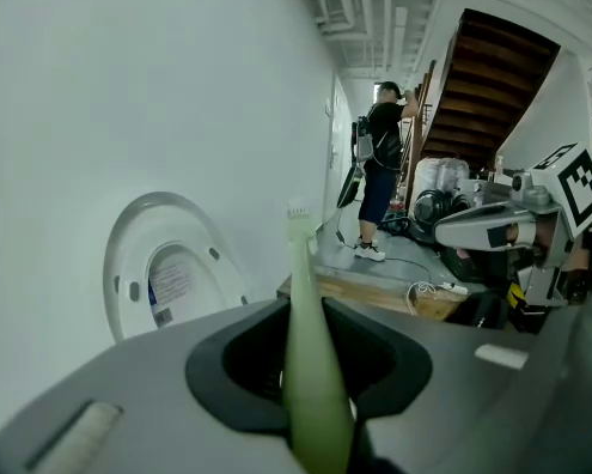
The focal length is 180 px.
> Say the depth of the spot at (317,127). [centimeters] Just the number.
140.5
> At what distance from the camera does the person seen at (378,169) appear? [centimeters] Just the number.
130.5
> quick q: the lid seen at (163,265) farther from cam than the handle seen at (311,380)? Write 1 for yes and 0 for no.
1
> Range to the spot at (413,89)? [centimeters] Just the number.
192.0
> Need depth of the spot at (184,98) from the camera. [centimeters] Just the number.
38.7
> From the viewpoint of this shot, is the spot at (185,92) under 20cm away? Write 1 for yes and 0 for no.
0
